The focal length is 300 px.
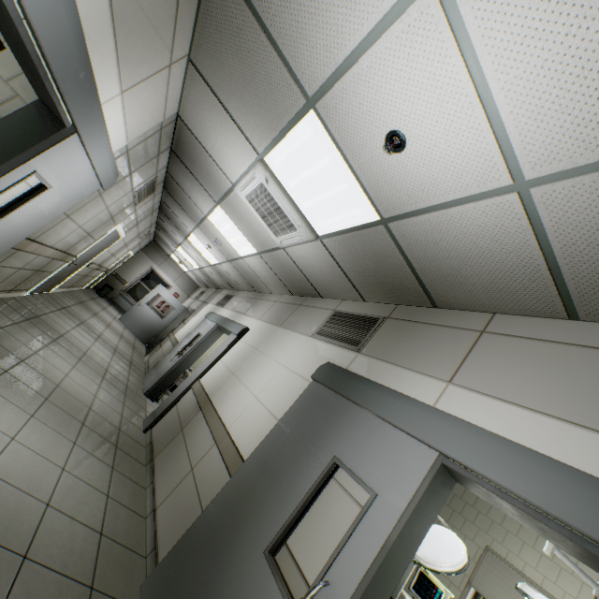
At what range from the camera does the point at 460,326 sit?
8.02ft

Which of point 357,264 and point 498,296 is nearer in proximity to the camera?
point 498,296

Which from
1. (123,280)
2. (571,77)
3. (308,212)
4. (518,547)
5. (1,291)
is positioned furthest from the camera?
(123,280)

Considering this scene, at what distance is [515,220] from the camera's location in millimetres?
1678

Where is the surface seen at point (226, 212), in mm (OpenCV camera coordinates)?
(-1165, -1373, 4750)

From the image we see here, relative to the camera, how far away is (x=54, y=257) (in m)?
4.83

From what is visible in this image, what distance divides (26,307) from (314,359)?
17.6 feet

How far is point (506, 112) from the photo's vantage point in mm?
1354

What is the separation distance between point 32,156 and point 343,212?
2390mm

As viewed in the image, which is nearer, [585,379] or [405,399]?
[585,379]

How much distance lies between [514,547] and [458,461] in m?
5.40

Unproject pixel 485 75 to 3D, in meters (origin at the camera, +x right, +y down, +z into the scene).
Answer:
(0.81, -0.98, 1.31)

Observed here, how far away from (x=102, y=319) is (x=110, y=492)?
306 inches

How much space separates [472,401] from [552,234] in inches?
42.3

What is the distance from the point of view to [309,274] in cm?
423

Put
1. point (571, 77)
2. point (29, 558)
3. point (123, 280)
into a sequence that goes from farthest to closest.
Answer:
1. point (123, 280)
2. point (29, 558)
3. point (571, 77)

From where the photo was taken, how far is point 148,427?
4867 mm

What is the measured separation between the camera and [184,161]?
4.39 metres

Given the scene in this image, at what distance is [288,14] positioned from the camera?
172 centimetres

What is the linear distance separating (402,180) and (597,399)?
1611mm

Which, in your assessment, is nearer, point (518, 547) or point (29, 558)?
point (29, 558)

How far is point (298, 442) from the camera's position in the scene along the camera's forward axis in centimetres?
248

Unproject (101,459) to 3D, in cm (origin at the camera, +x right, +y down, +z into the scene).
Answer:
(-222, 179, 335)
